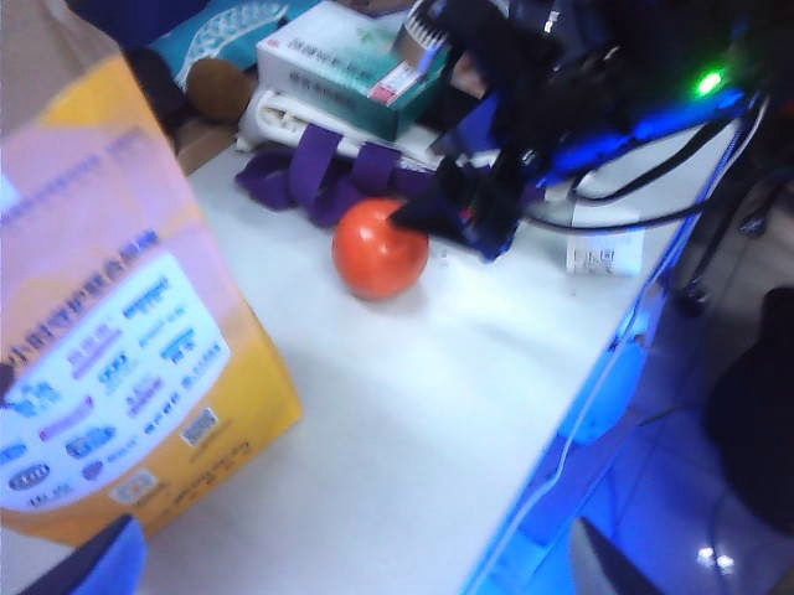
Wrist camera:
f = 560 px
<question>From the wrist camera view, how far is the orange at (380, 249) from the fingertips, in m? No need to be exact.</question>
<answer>Distance is 0.33 metres.</answer>
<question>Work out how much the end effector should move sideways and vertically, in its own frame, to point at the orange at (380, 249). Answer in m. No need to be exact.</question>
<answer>You'd move 0.01 metres to the left and 0.09 metres down.</answer>
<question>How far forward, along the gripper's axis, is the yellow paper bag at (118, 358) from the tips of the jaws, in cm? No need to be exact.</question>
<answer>13 centimetres from the fingertips.</answer>
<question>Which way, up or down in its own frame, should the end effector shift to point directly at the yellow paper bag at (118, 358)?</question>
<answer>You'd move down.</answer>
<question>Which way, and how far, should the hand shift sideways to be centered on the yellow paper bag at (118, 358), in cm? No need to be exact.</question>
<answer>Maybe 11 centimetres to the left.</answer>
